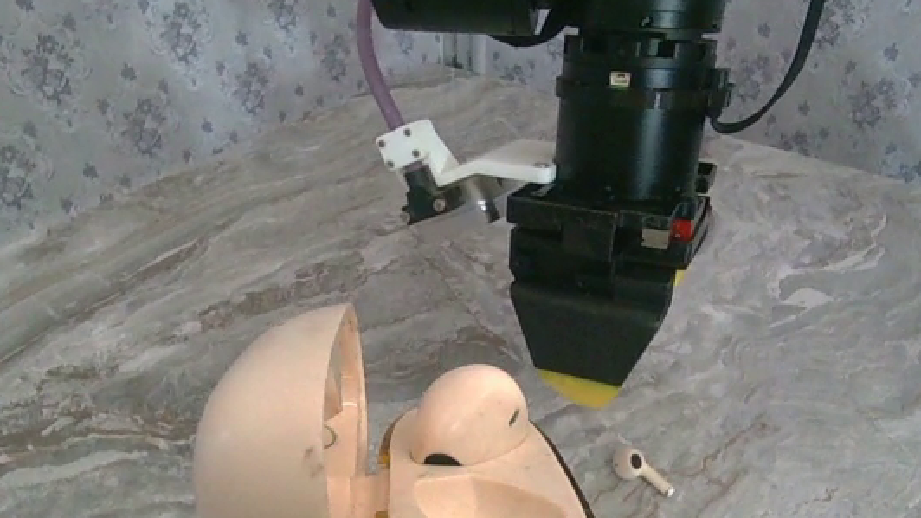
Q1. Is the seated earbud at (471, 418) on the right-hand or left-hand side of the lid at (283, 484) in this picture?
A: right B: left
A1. A

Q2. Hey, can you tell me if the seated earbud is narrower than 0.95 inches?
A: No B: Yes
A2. B

